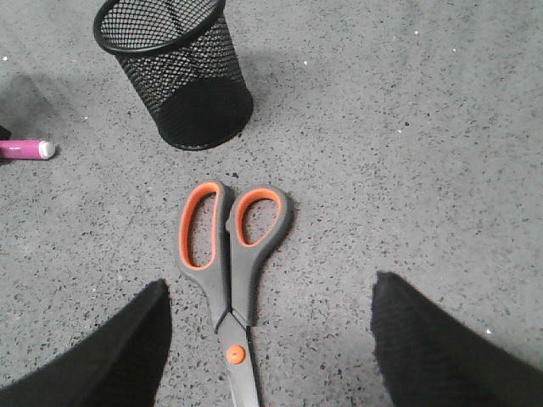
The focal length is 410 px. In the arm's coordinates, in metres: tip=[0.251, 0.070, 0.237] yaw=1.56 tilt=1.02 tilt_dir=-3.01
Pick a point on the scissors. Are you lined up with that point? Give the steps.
Scissors: pixel (226, 280)
Where the gripper would land if it went straight down: (332, 397)
Error right in the picture ≈ -0.056 m
Error up in the picture ≈ 0.066 m
Picture right, in the arm's axes = (cos(yaw), sin(yaw)) = (cos(1.56), sin(1.56)) = (0.011, 1.000)
Picture up, in the arm's axes = (-sin(yaw), cos(yaw)) = (-1.000, 0.011)
Move = error right · picture right + error up · picture up = -0.056 · (0.011, 1.000) + 0.066 · (-1.000, 0.011) = (-0.067, -0.055) m
Target = tip + move = (0.251, 0.070) + (-0.067, -0.055) = (0.184, 0.015) m
Length of the move = √((-0.067)² + (-0.055)²) = 0.087 m
Lined up (within 0.02 m)? 0.087 ≥ 0.02, so no
